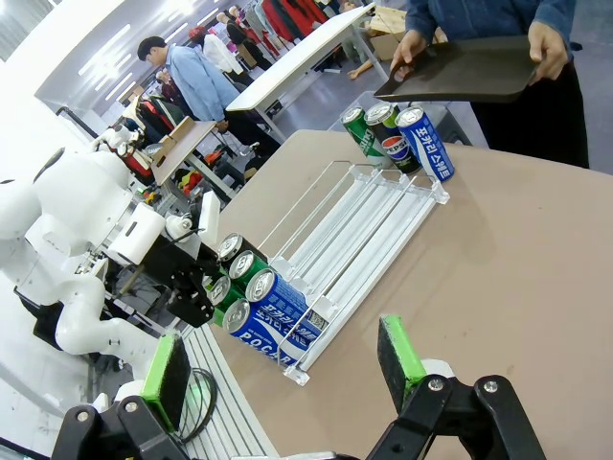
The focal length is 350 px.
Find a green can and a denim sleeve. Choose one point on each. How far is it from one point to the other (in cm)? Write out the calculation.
Green can: at (354, 122), depth: about 62.5 cm
Denim sleeve: at (420, 21), depth: about 68.8 cm
Difference in the image plane: about 35.0 cm
Depth difference = 68.8 - 62.5 = 6.3 cm
Straight-line distance = sqrt(difference in the image plane^2 + depth difference^2) = sqrt(35.0^2 + 6.3^2) = 35.6 cm
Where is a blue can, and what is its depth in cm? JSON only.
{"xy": [414, 124], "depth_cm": 49.8}
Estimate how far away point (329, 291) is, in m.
0.571
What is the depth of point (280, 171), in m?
1.010
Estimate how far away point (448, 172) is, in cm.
54.9
